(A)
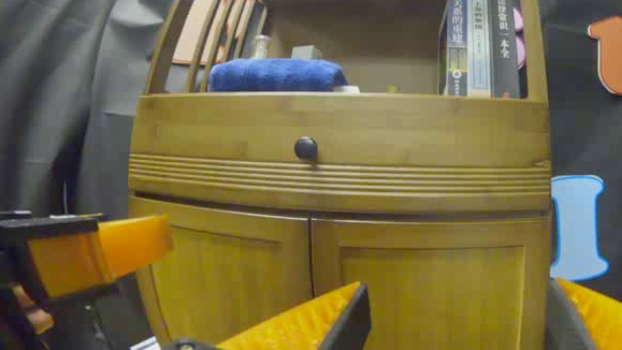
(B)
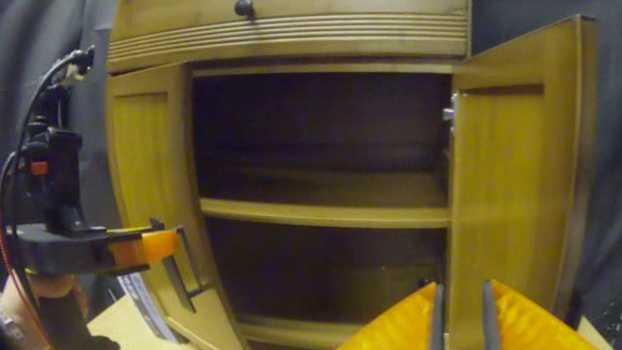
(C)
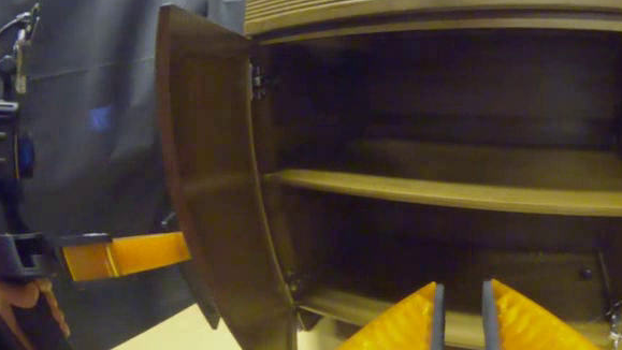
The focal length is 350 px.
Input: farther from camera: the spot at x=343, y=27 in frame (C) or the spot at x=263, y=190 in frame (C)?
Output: The spot at x=263, y=190 in frame (C).
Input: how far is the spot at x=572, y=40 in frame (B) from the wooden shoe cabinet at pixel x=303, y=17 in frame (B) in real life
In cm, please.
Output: 34.7 cm.
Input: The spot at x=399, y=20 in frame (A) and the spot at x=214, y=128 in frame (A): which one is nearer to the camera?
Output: The spot at x=214, y=128 in frame (A).
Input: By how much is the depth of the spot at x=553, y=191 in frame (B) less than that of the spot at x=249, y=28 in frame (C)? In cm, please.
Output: 30.9 cm.
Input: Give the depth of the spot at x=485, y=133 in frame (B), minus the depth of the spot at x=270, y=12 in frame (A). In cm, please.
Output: -67.6 cm.
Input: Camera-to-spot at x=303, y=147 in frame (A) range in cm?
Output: 37.4 cm.
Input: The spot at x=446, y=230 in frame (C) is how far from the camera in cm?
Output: 73.9 cm.
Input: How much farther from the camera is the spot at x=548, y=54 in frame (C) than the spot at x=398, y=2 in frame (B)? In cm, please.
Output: 9.9 cm.
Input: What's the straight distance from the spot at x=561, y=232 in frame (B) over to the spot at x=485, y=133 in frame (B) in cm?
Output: 15.3 cm.
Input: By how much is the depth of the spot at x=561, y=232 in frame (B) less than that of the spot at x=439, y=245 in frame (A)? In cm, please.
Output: 22.5 cm.
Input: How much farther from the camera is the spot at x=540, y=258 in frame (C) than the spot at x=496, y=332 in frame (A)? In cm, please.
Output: 28.2 cm.
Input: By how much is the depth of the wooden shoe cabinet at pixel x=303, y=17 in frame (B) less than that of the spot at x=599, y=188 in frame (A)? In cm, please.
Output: 24.9 cm.
